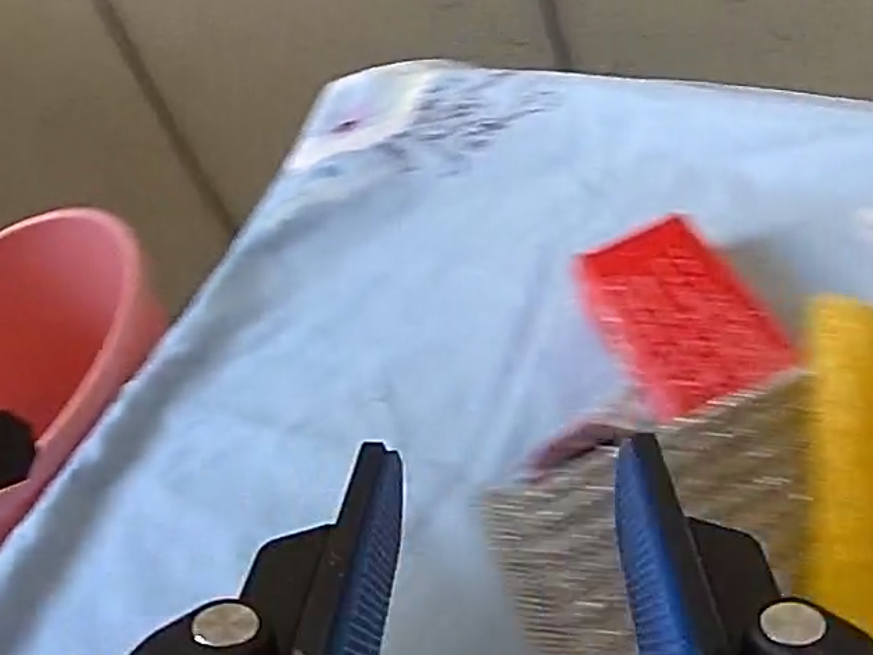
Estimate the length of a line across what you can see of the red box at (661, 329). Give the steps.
True size ≈ 4.6 cm
Edge pixels: (617, 357), (743, 279)
Size in the image = √((743 - 617)² + (357 - 279)²) = 148 px
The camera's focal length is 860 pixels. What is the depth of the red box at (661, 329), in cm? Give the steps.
Depth = focal length · true size / size in the image = 860 · 4.6 / 148 = 26.7 cm
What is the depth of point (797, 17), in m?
0.762
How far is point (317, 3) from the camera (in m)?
0.732
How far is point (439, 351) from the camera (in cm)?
30.5
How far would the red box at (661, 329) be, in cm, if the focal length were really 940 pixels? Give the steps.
Depth = focal length · true size / size in the image = 940 · 4.6 / 148 = 29.2 cm
